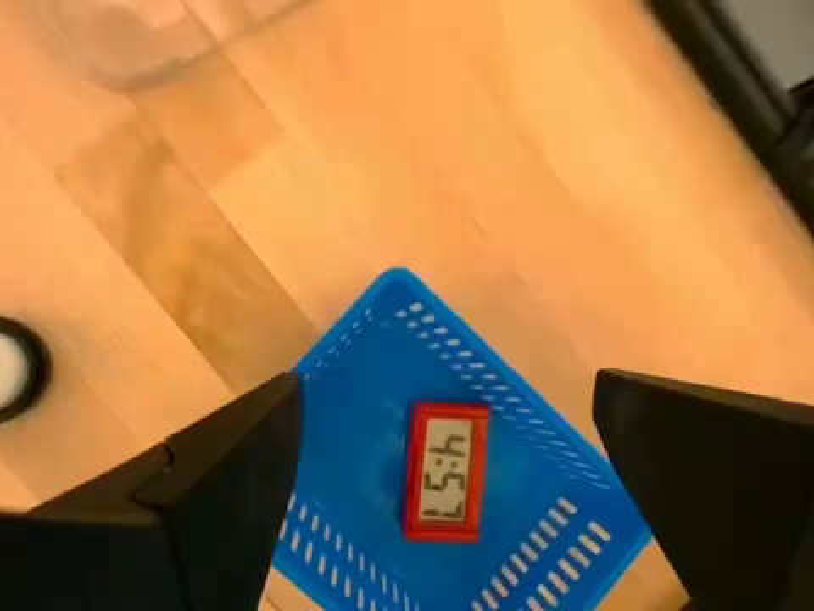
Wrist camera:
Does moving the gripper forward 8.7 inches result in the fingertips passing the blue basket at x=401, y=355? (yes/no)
Yes
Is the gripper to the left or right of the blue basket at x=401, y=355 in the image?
Right
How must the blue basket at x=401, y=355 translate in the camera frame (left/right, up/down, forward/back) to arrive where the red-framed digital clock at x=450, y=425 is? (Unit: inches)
Right by 0.9 inches; down by 1.2 inches; back by 0.4 inches
